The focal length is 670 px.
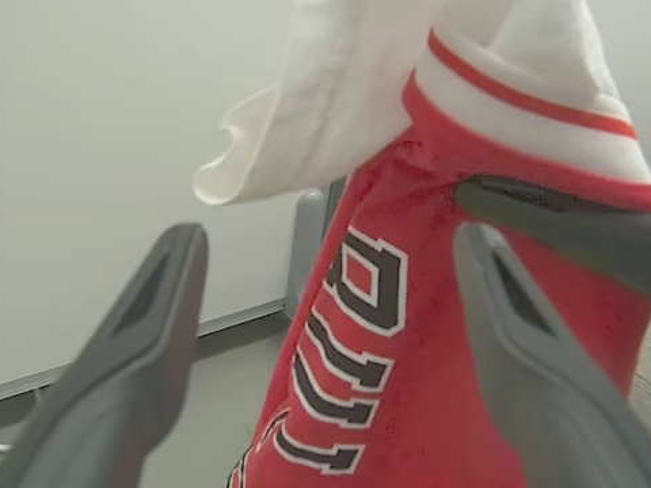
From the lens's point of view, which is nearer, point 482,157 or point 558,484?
point 558,484

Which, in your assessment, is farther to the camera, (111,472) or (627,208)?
(627,208)

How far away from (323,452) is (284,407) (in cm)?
1.9

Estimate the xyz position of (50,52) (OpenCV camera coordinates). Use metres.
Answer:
(-0.243, -0.170, 0.584)

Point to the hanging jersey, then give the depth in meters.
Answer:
[408,487], 0.215 meters

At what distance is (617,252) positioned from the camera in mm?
148

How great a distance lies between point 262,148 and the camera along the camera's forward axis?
0.144 meters

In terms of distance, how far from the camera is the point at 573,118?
13.9 cm

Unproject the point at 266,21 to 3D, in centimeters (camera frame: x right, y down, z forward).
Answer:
(-6.2, -23.7, 69.1)

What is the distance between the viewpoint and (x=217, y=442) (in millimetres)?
808

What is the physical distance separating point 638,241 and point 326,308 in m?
0.087

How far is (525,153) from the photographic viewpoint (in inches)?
5.70

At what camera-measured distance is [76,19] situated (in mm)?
583

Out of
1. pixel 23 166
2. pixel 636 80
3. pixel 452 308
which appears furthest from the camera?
pixel 636 80

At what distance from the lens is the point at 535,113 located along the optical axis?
13.8 cm

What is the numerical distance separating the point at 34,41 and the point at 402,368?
51.1 centimetres

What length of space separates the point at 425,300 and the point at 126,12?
0.523 m

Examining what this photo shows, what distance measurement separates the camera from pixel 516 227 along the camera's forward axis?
161mm
